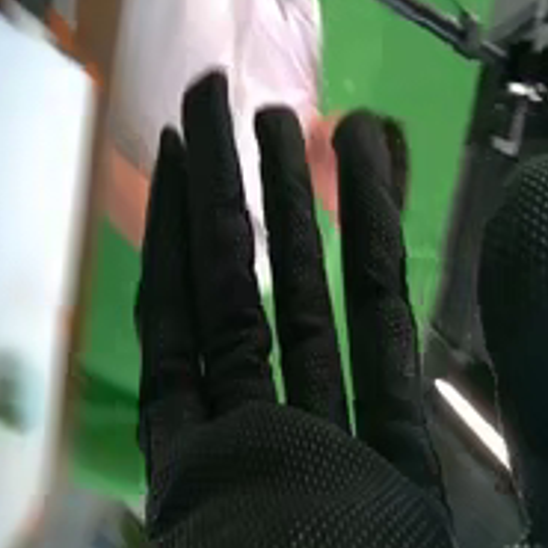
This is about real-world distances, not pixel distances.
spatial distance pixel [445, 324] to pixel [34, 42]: 314.9 centimeters
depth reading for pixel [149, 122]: 68.1 centimeters
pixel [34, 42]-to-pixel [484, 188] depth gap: 242.9 centimeters
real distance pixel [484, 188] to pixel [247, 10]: 265.3 centimeters
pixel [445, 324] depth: 289.4 centimeters
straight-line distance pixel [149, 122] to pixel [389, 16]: 102.7 centimeters
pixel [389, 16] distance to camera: 129.8 centimeters
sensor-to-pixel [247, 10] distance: 76.5 centimeters
